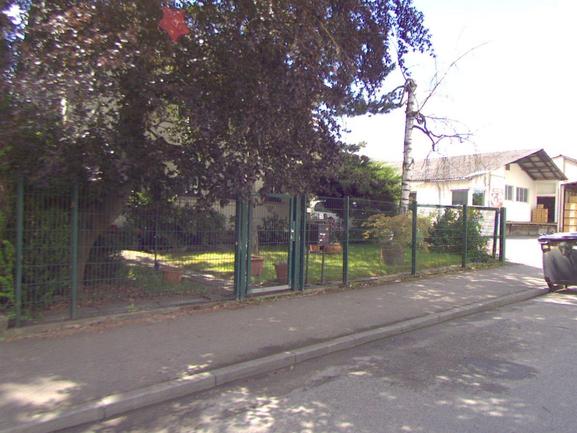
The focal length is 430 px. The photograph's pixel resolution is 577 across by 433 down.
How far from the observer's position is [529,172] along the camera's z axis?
39.1 metres

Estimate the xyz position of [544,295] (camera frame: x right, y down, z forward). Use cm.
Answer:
(531, 157, 906)

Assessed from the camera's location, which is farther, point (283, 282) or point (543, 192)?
point (543, 192)

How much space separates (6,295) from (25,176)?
139cm

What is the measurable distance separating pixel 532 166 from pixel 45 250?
40784 millimetres

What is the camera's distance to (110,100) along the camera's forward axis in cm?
448

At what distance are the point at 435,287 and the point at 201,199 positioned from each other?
16.1 feet

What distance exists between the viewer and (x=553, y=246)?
9.68 m

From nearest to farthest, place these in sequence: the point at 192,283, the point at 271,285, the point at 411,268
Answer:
the point at 192,283
the point at 271,285
the point at 411,268

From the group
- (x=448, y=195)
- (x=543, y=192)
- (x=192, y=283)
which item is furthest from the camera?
(x=543, y=192)

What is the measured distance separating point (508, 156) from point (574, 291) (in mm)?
24926

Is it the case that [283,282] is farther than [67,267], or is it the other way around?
[283,282]

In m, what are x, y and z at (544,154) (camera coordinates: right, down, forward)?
(20.84, -4.83, 35.56)

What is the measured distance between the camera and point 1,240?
17.0 ft

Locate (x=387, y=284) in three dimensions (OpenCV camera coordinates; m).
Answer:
(2.02, 1.33, 8.77)

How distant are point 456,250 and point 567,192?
118 ft

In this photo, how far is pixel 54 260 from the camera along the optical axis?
18.4 feet

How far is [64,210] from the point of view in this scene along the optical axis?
20.7 feet

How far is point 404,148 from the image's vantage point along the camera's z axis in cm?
1362

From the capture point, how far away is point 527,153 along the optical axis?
32367 mm

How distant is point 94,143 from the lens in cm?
558

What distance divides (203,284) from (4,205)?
3.54 metres

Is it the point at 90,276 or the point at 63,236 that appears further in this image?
the point at 90,276
